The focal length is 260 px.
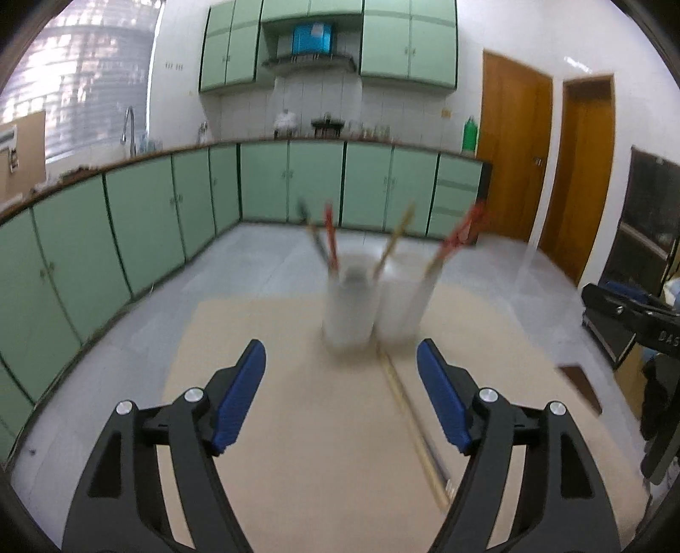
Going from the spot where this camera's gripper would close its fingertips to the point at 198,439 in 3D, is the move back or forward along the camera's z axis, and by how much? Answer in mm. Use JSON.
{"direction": "back", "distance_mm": 76}

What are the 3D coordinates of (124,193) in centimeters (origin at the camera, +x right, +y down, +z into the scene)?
(-99.0, -39.7, 84.2)

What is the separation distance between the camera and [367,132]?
1744 millimetres

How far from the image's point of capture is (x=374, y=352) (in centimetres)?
33.5

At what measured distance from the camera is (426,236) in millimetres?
1933

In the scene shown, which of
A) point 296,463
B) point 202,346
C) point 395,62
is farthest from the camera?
point 395,62

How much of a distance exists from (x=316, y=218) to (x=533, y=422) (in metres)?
2.041

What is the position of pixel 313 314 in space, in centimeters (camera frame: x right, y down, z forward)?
(-4.2, 5.1, 39.3)

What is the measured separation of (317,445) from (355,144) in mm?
1835

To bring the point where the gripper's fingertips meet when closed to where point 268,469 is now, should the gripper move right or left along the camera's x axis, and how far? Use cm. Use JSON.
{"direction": "left", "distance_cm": 6.7}

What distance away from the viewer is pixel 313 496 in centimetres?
17.2

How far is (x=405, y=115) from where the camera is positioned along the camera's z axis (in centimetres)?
189.3

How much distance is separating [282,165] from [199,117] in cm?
99.0

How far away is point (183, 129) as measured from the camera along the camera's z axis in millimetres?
1604

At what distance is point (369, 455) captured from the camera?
0.212 metres

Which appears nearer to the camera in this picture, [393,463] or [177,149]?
[393,463]

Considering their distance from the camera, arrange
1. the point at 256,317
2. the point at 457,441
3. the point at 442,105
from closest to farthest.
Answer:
the point at 457,441
the point at 256,317
the point at 442,105

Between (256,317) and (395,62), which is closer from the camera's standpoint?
(256,317)

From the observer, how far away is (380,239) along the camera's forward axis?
190.8 centimetres

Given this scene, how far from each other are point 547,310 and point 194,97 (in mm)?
3084

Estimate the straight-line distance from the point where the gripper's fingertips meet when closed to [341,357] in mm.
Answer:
205

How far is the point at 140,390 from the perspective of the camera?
655mm

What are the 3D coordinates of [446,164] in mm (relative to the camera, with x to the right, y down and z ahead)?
(749, -820, 1624)

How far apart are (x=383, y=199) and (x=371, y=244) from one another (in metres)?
0.364

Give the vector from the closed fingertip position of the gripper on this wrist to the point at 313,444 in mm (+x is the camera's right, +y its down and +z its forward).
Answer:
(-26, 127, 90)

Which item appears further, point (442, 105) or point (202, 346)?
point (442, 105)

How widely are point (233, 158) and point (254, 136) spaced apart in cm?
57.1
